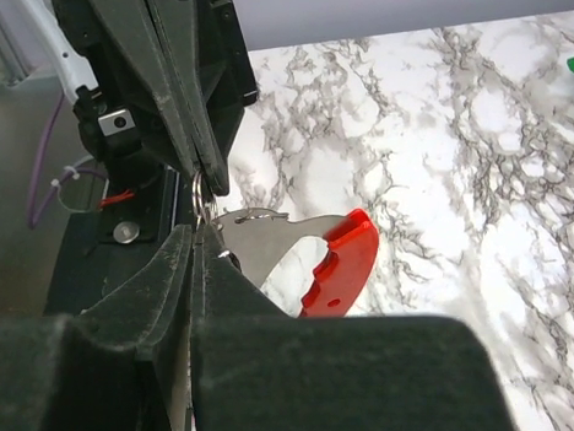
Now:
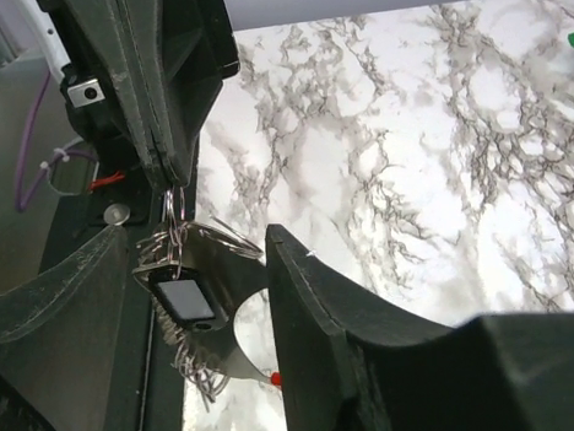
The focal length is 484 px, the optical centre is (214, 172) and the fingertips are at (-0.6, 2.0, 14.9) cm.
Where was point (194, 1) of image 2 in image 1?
[219, 36]
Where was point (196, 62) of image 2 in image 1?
[220, 91]
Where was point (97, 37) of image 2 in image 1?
[141, 65]
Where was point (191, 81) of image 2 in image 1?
[216, 108]
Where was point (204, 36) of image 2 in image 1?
[227, 67]
